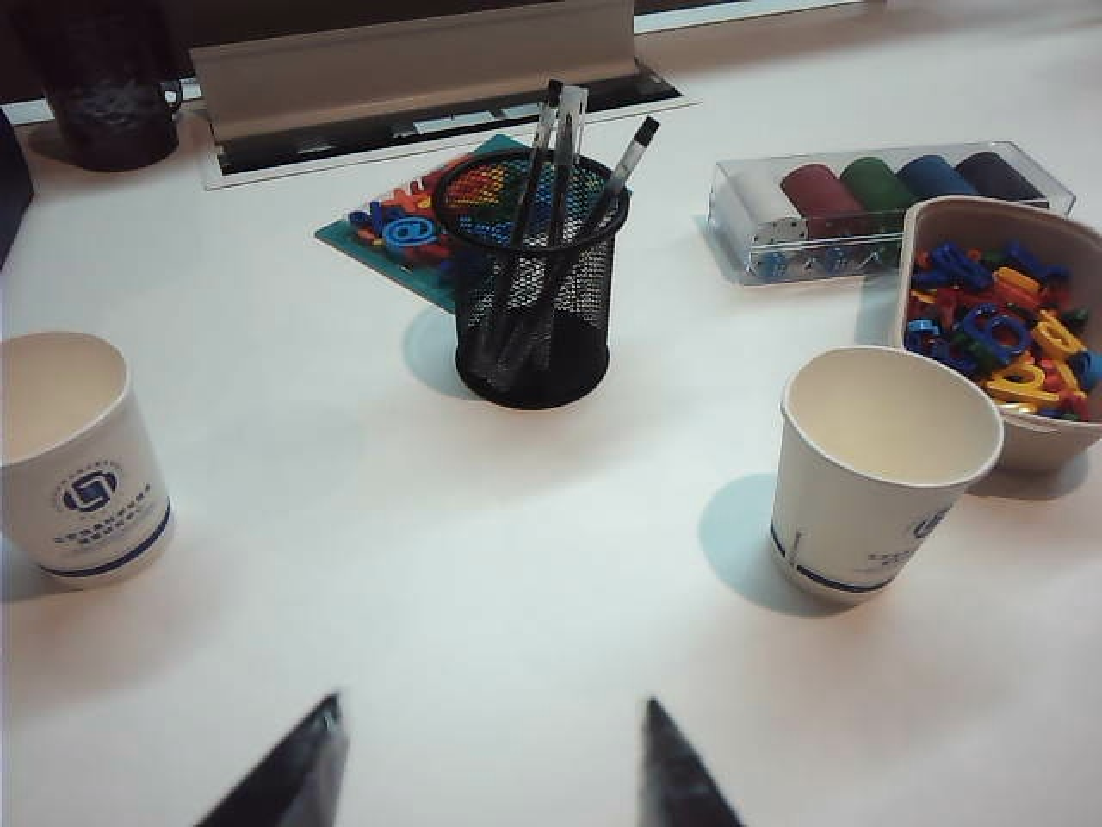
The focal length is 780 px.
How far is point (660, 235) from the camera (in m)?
0.516
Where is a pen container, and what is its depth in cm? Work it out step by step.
Position in the image: (529, 293)
Edges: (506, 405), (536, 160)
Span in pixels = sqrt((536 - 506)^2 + (405 - 160)^2) = 247 px
Real span: about 12.1 cm
Distance = focal length * real span / span in pixels = 780 * 12.1 / 247 = 38.2 cm
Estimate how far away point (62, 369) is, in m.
0.308
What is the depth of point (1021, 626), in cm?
31.6
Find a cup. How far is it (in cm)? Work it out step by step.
Position in the image: (889, 431)
Edges: (777, 553), (942, 365)
Span in pixels = sqrt((942 - 777)^2 + (553 - 365)^2) = 250 px
Real span: about 9.7 cm
Distance = focal length * real span / span in pixels = 780 * 9.7 / 250 = 30.3 cm
